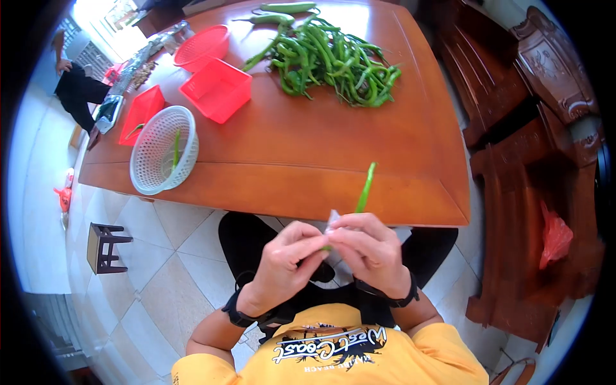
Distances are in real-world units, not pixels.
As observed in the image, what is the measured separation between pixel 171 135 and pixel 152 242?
935 millimetres

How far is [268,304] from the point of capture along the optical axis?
0.212m

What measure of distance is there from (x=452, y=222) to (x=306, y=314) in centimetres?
35.3

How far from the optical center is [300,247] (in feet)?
0.731

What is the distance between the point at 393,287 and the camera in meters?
0.223

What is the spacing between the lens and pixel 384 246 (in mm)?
200

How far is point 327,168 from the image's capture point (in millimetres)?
330

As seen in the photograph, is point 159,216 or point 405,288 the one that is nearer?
point 405,288

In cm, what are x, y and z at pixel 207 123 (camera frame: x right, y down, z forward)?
(-22.6, -15.3, 37.7)

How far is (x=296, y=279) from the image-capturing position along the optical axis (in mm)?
218

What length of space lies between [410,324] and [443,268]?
0.758 m

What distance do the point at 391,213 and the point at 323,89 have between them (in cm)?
27.6

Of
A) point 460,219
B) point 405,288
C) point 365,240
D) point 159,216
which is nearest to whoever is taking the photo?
point 365,240

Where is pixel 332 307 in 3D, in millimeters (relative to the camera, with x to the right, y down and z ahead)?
(48, 252, 380)

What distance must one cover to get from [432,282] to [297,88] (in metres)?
1.045

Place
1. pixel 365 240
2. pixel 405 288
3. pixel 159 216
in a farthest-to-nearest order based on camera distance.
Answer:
pixel 159 216 > pixel 405 288 > pixel 365 240

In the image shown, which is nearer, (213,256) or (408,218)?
(408,218)

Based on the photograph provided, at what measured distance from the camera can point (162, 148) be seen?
357mm

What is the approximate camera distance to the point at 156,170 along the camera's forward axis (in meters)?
0.345

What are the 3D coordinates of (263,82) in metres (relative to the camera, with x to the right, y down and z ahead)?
(-0.105, -0.246, 0.382)

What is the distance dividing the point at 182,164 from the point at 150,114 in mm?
215

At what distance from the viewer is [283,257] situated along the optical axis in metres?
0.210

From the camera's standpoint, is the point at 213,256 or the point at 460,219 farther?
the point at 213,256
